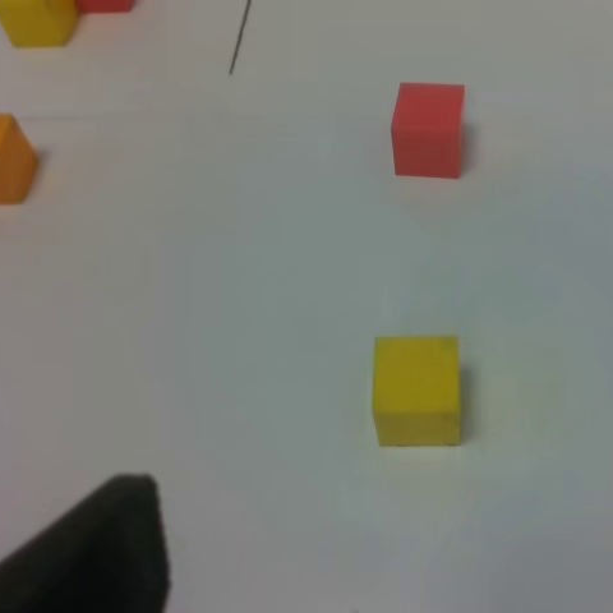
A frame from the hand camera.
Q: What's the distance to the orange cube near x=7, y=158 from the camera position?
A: 0.472 m
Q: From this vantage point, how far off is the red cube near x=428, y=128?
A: 0.456 m
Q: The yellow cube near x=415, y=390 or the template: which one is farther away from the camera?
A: the template
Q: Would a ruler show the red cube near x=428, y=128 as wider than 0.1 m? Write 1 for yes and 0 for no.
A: 0
